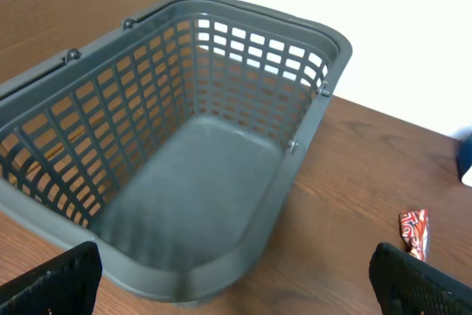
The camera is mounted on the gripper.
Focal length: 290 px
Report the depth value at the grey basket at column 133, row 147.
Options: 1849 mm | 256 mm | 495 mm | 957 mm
495 mm
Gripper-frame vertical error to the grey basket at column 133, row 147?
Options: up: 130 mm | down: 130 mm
down: 130 mm
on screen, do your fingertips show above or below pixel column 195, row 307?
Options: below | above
above
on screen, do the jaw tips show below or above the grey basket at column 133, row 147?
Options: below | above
below
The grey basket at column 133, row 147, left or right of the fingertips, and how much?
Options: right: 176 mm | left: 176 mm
left: 176 mm
